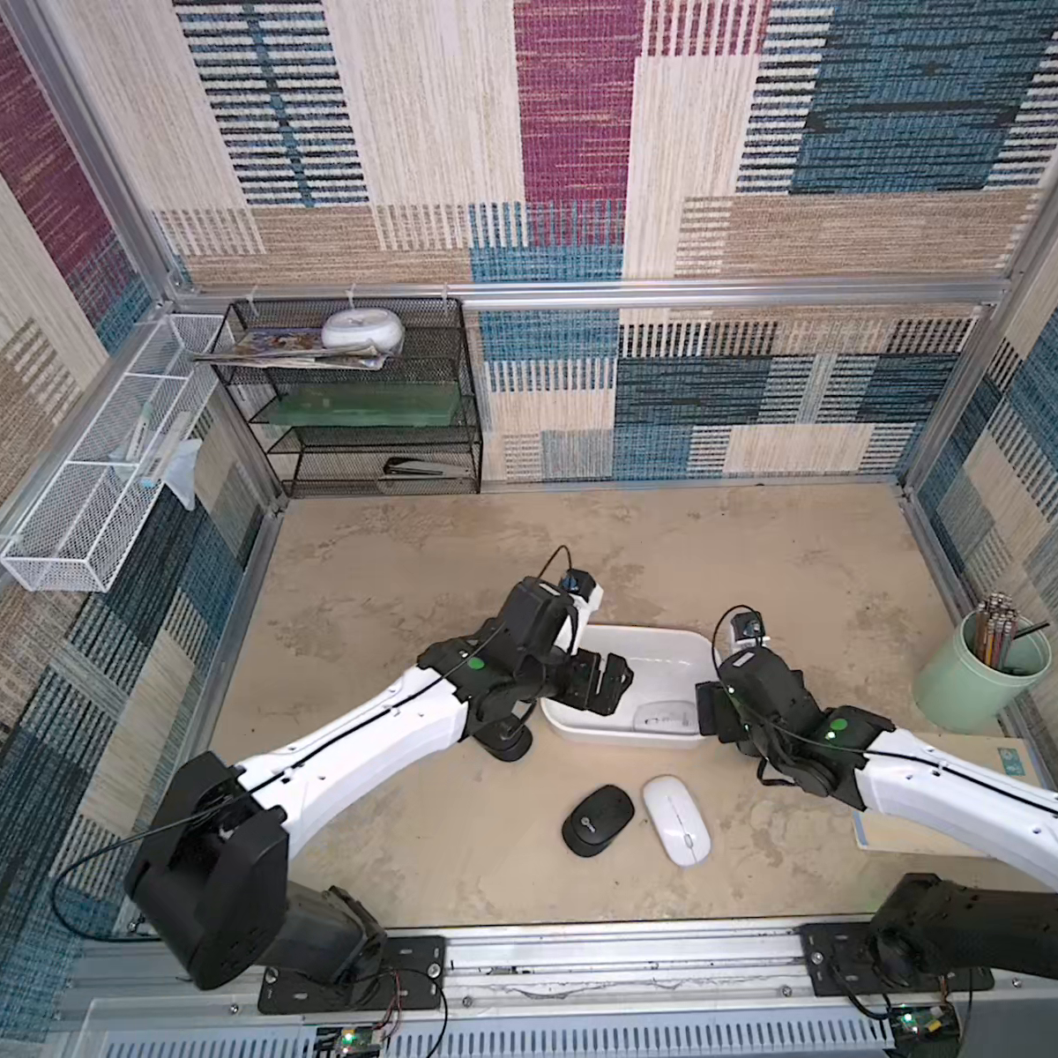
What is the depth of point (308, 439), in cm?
116.8
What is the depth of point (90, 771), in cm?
79.3
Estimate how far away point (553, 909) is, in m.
0.795
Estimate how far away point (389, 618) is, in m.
1.052
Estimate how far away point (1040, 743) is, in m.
0.951
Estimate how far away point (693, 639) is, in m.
0.949
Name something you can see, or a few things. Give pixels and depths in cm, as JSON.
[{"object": "black mouse oval", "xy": [595, 819], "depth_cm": 82.7}, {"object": "magazine on shelf", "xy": [291, 345], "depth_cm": 93.6}, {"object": "white round device on shelf", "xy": [353, 329], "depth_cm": 91.2}, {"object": "black stapler on shelf", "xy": [394, 463], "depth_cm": 112.7}, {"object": "green sheet on shelf", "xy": [294, 405], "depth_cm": 101.3}, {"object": "green pencil cup", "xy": [973, 681], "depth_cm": 83.0}]
